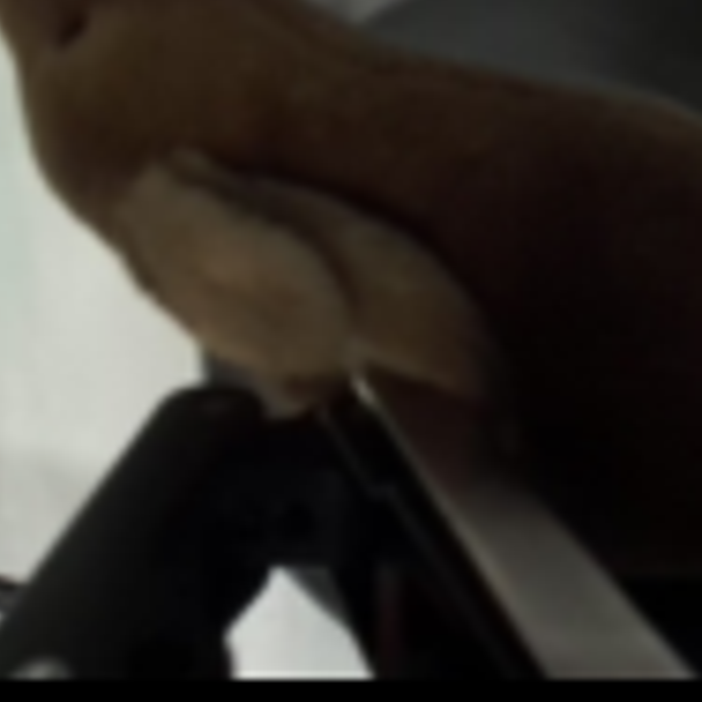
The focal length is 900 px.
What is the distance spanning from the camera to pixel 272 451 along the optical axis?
110mm

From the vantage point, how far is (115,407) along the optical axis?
273 millimetres

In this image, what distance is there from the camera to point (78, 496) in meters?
0.281

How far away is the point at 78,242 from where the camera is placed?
25.9 centimetres

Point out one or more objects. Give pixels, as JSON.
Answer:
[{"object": "deer", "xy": [444, 212]}]

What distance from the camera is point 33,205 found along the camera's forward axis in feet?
0.841

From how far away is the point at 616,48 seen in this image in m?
0.210

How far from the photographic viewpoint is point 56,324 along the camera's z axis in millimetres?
267
